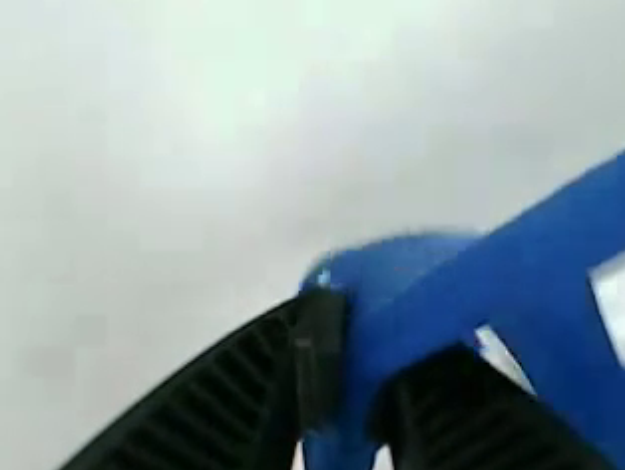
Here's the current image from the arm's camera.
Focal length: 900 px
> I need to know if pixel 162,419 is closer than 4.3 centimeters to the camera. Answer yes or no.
no
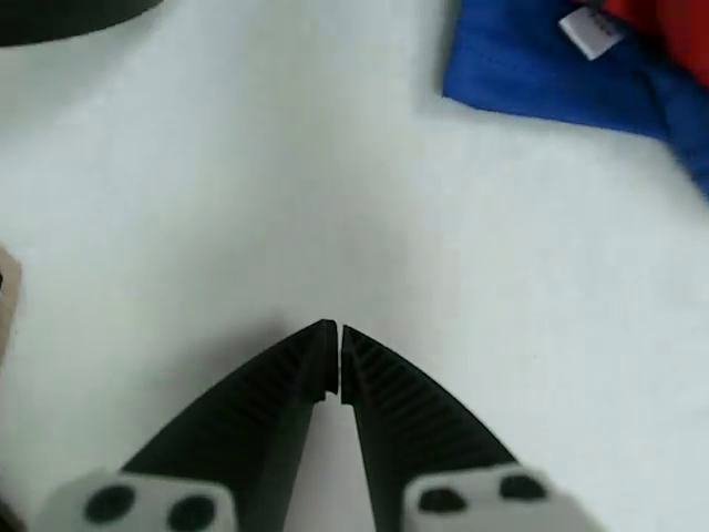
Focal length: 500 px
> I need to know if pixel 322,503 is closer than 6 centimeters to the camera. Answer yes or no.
no
